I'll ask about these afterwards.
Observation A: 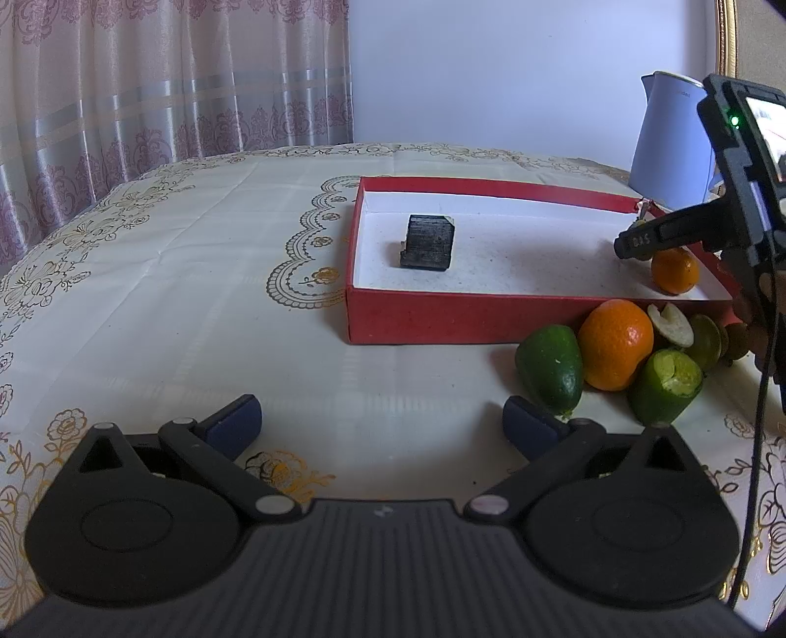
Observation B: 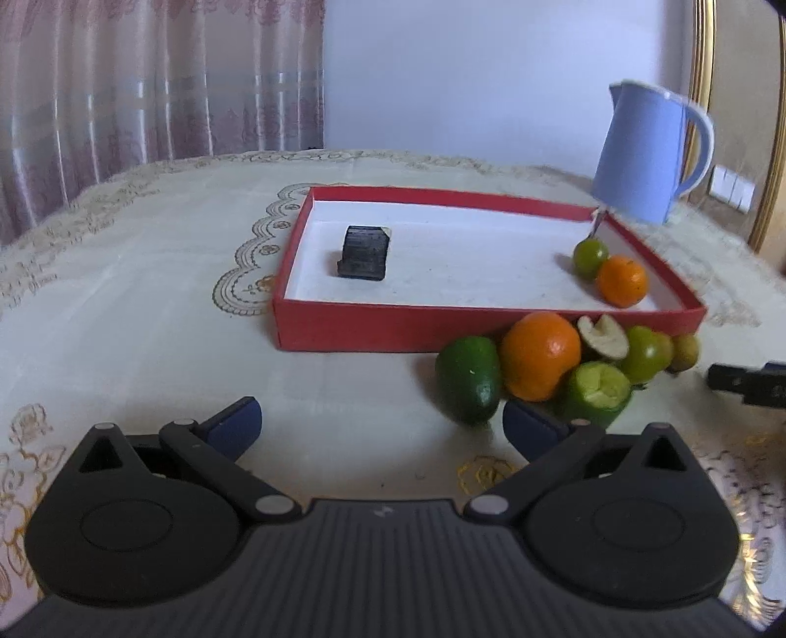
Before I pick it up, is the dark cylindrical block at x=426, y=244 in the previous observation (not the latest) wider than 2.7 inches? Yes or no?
no
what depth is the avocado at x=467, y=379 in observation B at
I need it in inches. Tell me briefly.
6.2 inches, roughly.
